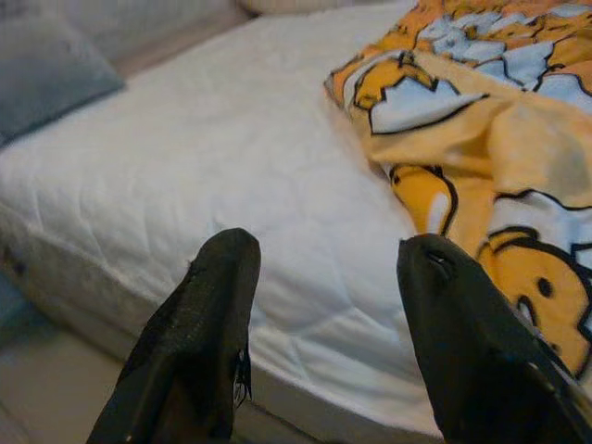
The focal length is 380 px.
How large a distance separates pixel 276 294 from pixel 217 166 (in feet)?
0.800

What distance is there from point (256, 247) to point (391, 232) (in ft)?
0.921

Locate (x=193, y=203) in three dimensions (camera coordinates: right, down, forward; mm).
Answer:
(-137, -24, 501)

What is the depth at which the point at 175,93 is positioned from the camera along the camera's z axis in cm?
88.5

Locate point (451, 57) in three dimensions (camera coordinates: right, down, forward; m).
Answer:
(0.259, -0.273, 0.620)

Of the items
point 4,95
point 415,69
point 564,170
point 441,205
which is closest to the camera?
point 564,170

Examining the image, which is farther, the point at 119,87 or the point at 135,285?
the point at 119,87

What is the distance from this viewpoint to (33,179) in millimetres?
719

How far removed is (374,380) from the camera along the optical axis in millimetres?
342

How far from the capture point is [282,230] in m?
0.419

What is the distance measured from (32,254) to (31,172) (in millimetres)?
191

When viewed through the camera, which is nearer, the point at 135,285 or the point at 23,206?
the point at 135,285

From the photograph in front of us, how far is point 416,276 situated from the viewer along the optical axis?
3.50 inches

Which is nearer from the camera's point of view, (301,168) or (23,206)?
(301,168)

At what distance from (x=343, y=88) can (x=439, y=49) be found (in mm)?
249

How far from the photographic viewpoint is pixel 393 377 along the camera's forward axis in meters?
0.332

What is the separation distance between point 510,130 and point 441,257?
0.276 metres

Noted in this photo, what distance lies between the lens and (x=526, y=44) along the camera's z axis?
61.7cm

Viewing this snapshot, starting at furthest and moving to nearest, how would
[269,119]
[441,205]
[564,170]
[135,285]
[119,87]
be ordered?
[119,87] > [269,119] > [135,285] > [441,205] > [564,170]

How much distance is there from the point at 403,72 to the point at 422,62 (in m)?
0.038

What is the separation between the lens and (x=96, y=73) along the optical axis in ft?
3.109

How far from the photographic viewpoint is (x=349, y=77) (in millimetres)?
532

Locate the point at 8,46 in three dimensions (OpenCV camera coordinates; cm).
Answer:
(-65.2, -39.8, 85.5)
